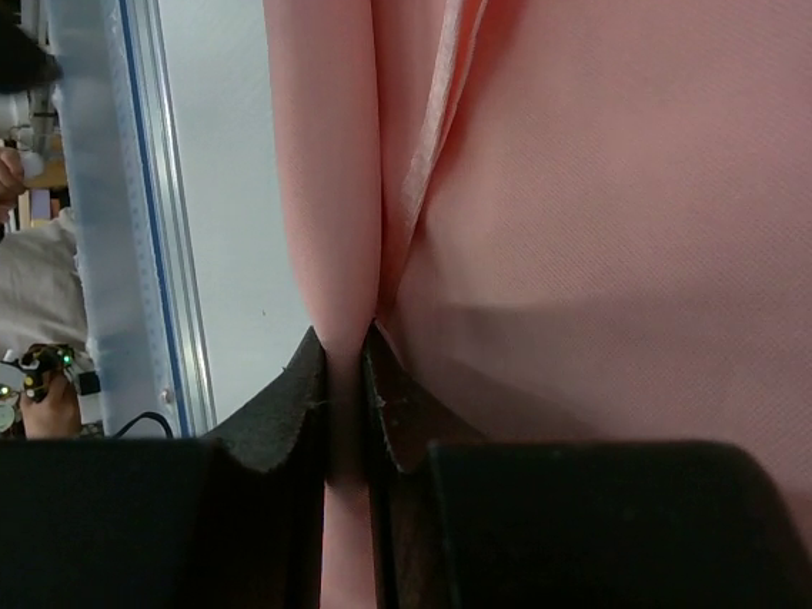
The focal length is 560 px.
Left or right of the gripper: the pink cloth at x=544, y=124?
right
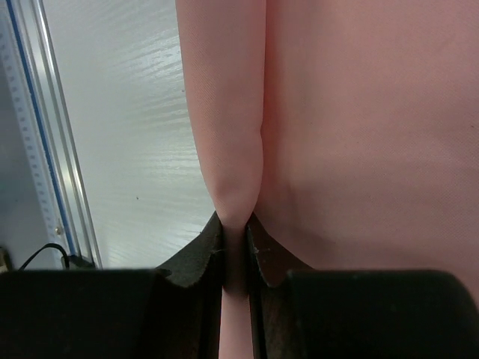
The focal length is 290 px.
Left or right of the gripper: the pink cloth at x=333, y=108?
right
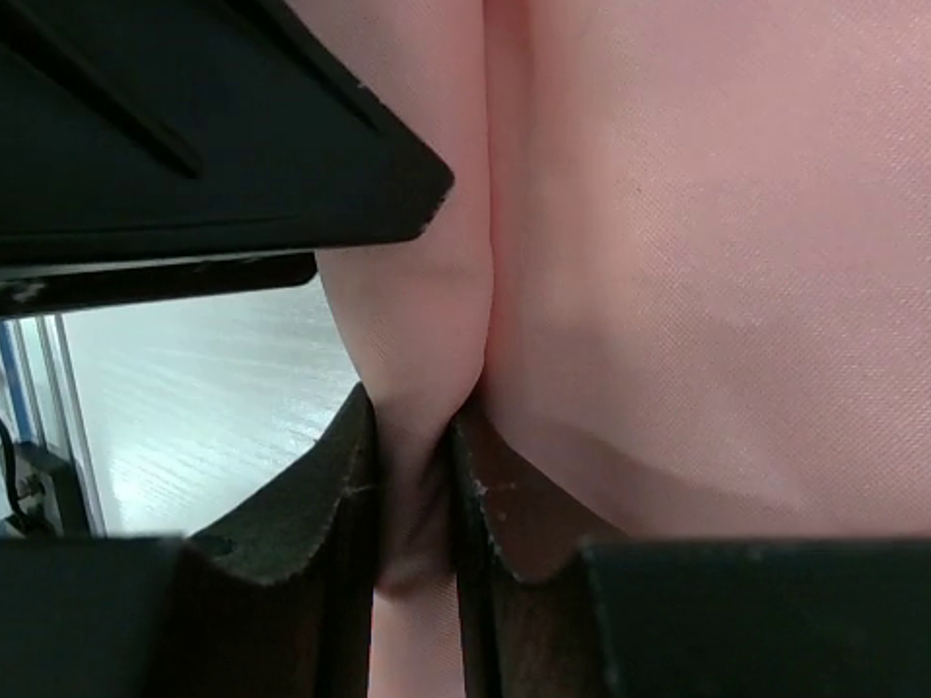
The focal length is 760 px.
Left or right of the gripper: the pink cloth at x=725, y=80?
right
